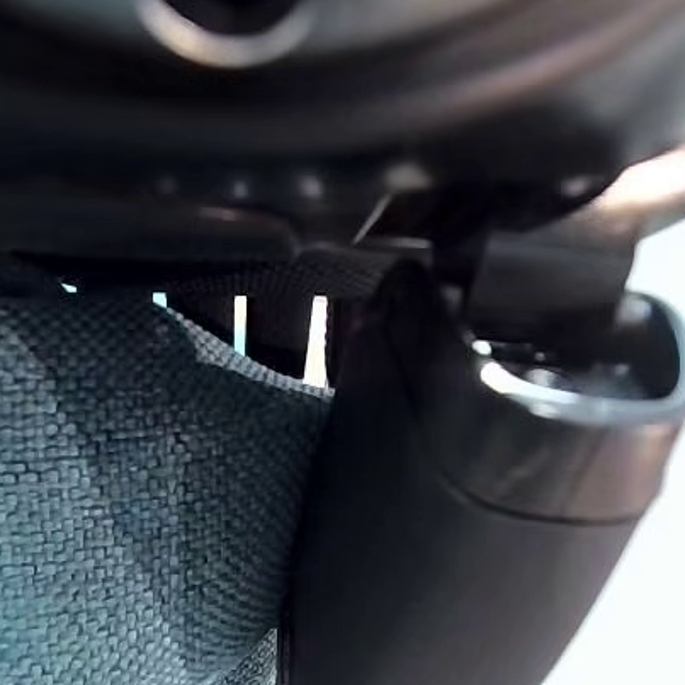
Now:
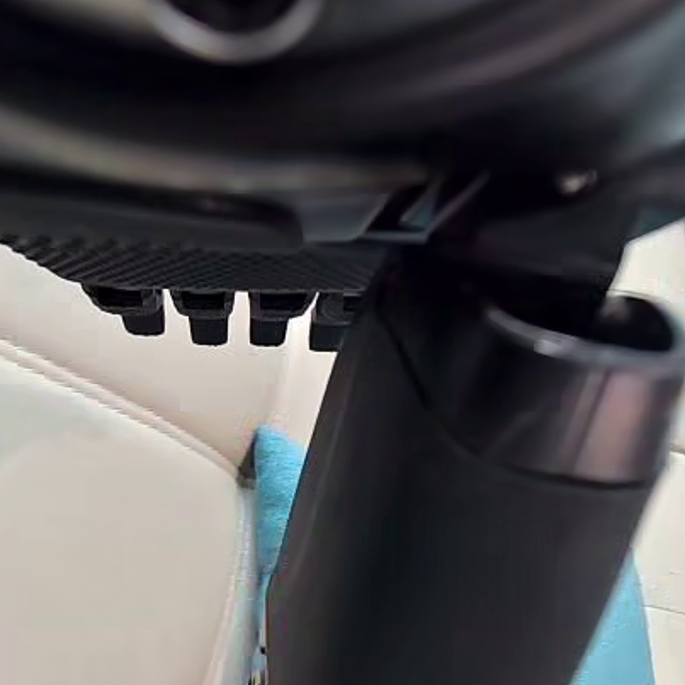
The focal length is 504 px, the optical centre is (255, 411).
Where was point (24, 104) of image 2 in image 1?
on the gripper
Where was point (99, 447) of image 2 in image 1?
out of view
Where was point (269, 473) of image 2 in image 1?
hidden
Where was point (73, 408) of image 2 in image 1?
out of view
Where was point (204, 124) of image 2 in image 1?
on the gripper
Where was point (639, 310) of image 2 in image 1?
on the gripper
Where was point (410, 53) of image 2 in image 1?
on the gripper
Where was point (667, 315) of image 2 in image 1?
on the gripper
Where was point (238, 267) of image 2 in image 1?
on the gripper
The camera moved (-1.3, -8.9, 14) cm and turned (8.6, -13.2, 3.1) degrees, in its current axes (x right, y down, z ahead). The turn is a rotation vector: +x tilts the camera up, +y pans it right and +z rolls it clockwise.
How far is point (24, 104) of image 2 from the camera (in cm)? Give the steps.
Same point in image 1: it moves with the camera, so can't triangulate
Estimated depth ≈ 4.2 cm
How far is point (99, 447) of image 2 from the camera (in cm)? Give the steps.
Same point in image 1: out of view, so can't triangulate
Estimated depth ≈ 30.6 cm
